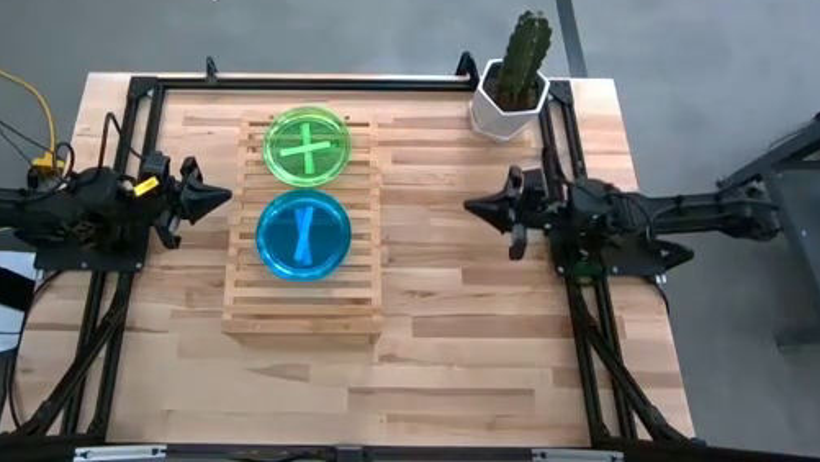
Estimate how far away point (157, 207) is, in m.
0.834
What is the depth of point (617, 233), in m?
0.837
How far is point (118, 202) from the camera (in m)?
0.810
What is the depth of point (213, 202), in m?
0.844
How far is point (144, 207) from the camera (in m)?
0.836
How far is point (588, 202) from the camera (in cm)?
78.7
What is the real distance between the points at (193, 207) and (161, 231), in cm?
8.6
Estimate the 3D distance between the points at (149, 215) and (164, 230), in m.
0.086
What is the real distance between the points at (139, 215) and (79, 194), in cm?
10.0
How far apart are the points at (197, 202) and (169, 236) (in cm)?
8.3
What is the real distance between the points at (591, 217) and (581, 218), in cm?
1.9
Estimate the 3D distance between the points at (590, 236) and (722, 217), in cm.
19.8
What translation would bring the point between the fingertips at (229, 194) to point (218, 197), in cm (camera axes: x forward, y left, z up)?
-0.8, 1.7, -0.5
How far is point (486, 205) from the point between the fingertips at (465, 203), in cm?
3.7
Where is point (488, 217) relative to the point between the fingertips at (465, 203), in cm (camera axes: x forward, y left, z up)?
-1.0, -3.7, -2.2
